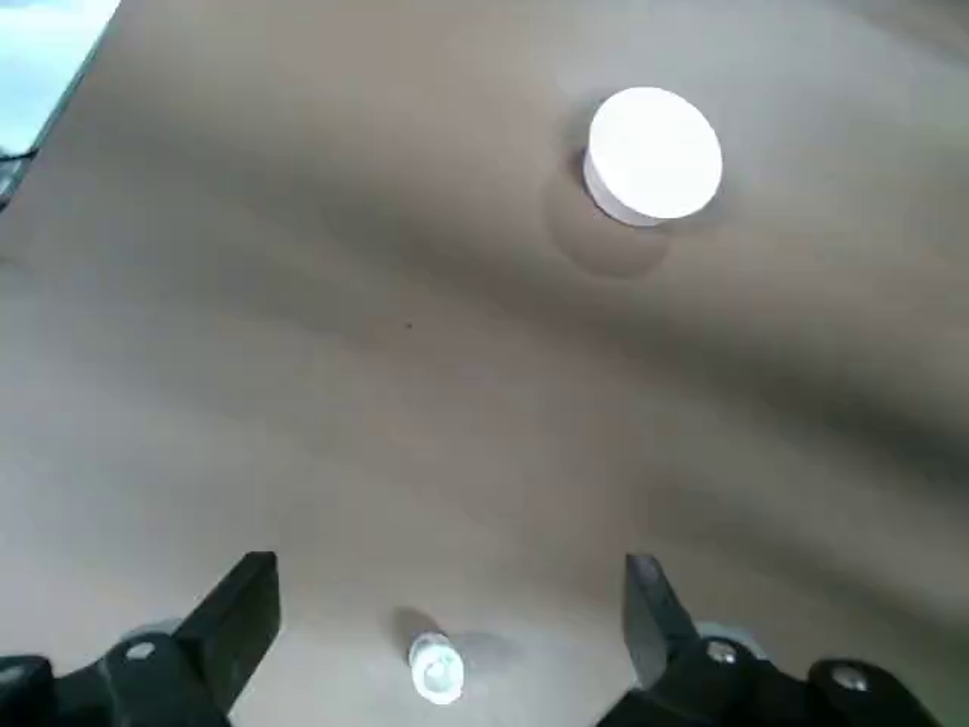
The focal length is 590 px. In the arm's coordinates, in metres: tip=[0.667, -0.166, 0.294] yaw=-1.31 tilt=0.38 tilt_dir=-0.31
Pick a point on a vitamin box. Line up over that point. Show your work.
Vitamin box: at (436, 667)
Where the gripper would land: (400, 512)
Gap right in the picture ≈ 0.022 m
Gap up in the picture ≈ -0.096 m
Picture right, in the arm's axes = (cos(yaw), sin(yaw)) = (cos(-1.31), sin(-1.31)) = (0.258, -0.966)
Picture up, in the arm's axes = (-sin(yaw), cos(yaw)) = (0.966, 0.258)
Move = gap right × picture right + gap up × picture up = 0.022 × (0.258, -0.966) + (-0.096) × (0.966, 0.258) = (-0.087, -0.046) m
Goal = tip + move = (0.667, -0.166) + (-0.087, -0.046) = (0.580, -0.212) m
Distance to move = √((-0.087)² + (-0.046)²) = 0.098 m
Lined up before moving (within 0.02 m)? 0.098 ≥ 0.02, so no
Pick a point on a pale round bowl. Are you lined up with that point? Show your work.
Pale round bowl: at (651, 156)
Where the gripper would land: (400, 512)
Gap right in the picture ≈ 0.198 m
Gap up in the picture ≈ 0.289 m
Picture right, in the arm's axes = (cos(yaw), sin(yaw)) = (cos(-1.31), sin(-1.31)) = (0.258, -0.966)
Picture up, in the arm's axes = (-sin(yaw), cos(yaw)) = (0.966, 0.258)
Move = gap right × picture right + gap up × picture up = 0.198 × (0.258, -0.966) + 0.289 × (0.966, 0.258) = (0.330, -0.117) m
Goal = tip + move = (0.667, -0.166) + (0.330, -0.117) = (0.997, -0.283) m
Distance to move = √(0.330² + (-0.117)²) = 0.350 m
Lined up (within 0.02 m)? 0.350 ≥ 0.02, so no
